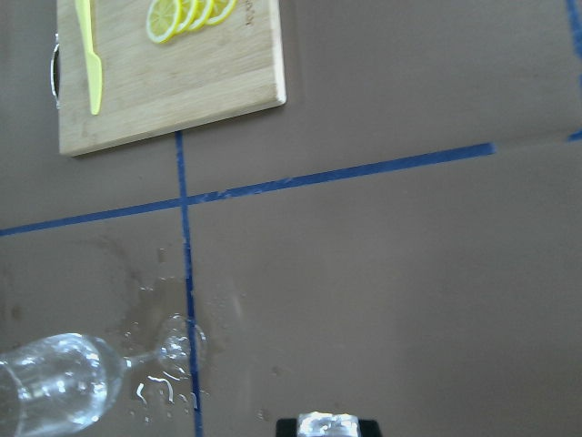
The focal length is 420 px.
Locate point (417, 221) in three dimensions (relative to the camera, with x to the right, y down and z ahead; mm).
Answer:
(110, 4, 368)

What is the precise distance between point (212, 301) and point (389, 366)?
0.646 feet

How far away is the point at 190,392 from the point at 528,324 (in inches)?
13.52

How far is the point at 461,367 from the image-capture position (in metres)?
0.35

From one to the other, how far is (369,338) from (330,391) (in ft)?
0.21

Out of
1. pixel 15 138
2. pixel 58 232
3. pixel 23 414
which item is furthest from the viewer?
pixel 15 138

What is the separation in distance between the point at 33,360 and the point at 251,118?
292 mm

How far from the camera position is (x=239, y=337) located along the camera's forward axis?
439mm

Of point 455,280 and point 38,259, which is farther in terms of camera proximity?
point 38,259

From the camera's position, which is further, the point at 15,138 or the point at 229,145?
the point at 15,138

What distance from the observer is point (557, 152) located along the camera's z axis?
1.065 feet

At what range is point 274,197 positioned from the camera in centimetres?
43.1

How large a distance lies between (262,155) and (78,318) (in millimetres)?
333

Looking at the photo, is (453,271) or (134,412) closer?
(453,271)

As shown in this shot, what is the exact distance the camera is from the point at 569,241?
318 mm

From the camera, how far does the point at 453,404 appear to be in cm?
34.8

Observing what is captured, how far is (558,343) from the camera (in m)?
0.32

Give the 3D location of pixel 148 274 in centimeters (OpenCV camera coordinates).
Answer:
(-17.0, 6.8, 49.9)

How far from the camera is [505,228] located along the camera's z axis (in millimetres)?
338

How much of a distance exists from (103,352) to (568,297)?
0.37 meters

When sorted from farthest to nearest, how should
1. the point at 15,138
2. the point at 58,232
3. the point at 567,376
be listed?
the point at 15,138 → the point at 58,232 → the point at 567,376

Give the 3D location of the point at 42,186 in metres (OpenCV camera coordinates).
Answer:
(-0.355, -0.044, 0.596)

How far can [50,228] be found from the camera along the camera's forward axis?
58.3 cm
